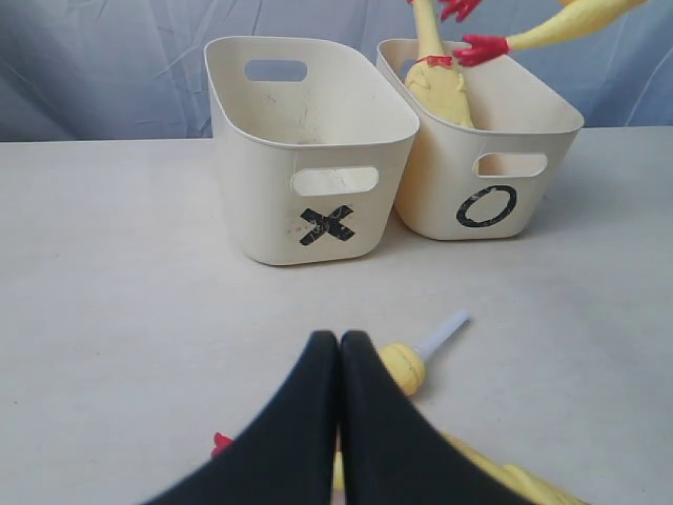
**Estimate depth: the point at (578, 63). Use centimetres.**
It's 96.4 cm away.

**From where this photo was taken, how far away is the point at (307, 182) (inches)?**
About 23.7 in.

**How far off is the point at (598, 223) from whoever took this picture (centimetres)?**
Roughly 66.1 cm from the viewpoint.

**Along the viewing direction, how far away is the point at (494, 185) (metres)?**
I'd say 0.534 m.

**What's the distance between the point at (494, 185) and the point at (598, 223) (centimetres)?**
Around 21.6 cm, point to point.

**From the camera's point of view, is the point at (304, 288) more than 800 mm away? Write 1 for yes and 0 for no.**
0

